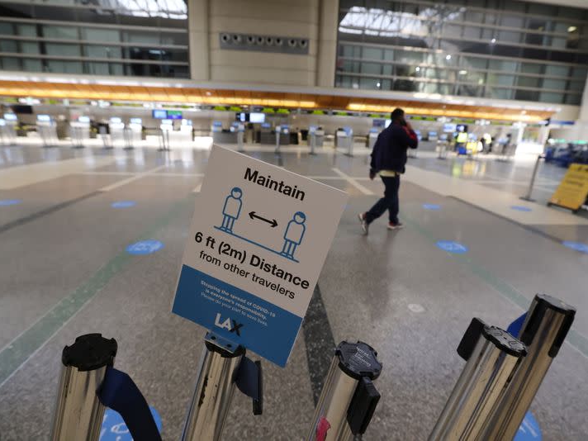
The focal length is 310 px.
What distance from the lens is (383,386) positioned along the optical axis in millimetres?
1613

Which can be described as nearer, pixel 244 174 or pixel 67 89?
pixel 244 174

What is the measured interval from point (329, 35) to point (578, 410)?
843 inches

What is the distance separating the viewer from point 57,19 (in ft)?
60.7

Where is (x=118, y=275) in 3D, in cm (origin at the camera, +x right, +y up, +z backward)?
(-148, -46, -259)

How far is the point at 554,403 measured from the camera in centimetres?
159

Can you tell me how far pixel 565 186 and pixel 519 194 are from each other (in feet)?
3.52

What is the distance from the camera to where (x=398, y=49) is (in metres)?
21.1

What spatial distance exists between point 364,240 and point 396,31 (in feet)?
72.9

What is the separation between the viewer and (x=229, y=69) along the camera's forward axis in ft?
60.4

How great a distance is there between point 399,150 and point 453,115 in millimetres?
21545

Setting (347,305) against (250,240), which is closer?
(250,240)

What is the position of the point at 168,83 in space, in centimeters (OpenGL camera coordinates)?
(-734, 796, -1794)

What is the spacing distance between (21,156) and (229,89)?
446 inches

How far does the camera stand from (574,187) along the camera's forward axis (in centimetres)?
545

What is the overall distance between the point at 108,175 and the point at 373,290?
21.9ft

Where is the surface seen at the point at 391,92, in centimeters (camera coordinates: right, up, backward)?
(611, 810, -1973)

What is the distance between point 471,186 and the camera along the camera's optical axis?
290 inches

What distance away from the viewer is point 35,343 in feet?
5.86

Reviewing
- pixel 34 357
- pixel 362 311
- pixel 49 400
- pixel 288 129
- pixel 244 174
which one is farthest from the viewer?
pixel 288 129

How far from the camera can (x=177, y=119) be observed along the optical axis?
60.7 ft

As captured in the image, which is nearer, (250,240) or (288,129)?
(250,240)

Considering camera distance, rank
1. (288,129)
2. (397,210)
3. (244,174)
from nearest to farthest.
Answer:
(244,174), (397,210), (288,129)
